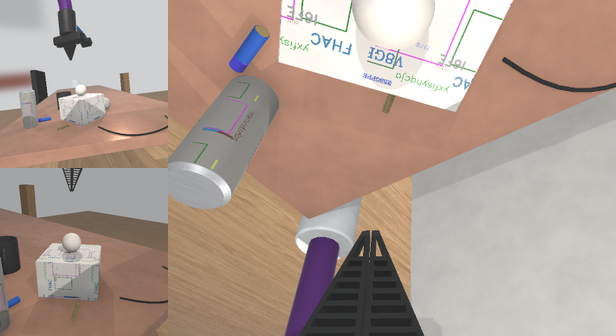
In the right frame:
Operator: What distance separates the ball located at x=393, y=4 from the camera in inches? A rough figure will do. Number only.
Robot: 6
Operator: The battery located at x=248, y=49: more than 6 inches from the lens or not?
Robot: yep
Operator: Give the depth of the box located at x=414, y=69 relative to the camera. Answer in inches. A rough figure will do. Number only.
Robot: 9
